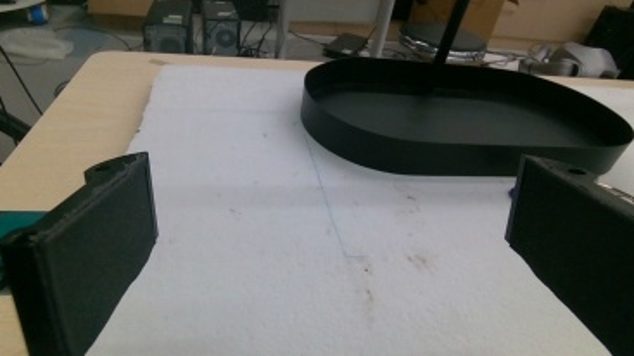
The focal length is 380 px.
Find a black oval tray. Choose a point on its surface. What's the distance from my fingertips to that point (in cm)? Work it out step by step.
Where the fingertips would meet: at (325, 173), depth ≈ 11.4 cm
Black oval tray: at (463, 118), depth ≈ 37.0 cm
Ahead = object depth − fingertip depth = 37.0 − 11.4 = 25.6 cm
Right of the fingertips ≈ 15.8 cm
Down from the fingertips ≈ -3.7 cm
Straight-line distance = √(ahead² + right² + down²) = √(25.6² + 15.8² + (-3.7)²) = 30.3 cm
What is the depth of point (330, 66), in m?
0.37
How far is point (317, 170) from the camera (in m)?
0.27
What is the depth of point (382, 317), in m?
0.18
